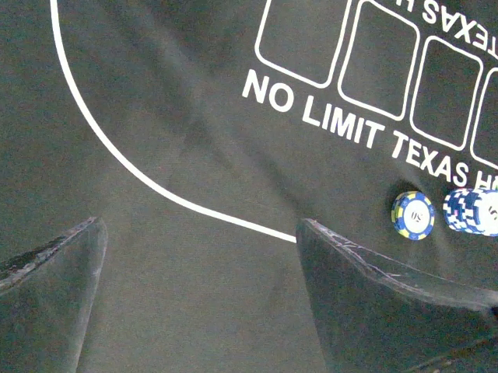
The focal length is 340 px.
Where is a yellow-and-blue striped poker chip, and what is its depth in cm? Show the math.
Location: (412, 210)
Opposite edges: (413, 191), (413, 239)
Apparent span = 239 - 191 = 48 px
Actual span: about 4.1 cm
Depth = focal length * actual span / apparent span = 340 * 4.1 / 48 = 29.0 cm
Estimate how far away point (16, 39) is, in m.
0.211
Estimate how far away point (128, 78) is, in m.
0.229
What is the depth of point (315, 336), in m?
0.266
